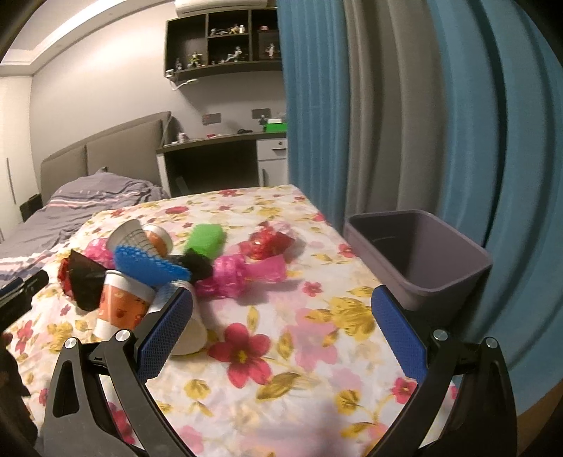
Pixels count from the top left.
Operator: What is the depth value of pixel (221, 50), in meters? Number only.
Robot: 1.300
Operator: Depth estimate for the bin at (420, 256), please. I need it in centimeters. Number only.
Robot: 43.8
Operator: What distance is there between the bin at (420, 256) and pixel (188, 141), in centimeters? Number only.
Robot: 157.7
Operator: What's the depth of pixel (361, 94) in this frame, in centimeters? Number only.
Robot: 44.9
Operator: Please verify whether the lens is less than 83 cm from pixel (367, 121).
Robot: yes
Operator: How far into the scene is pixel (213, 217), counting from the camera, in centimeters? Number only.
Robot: 52.2
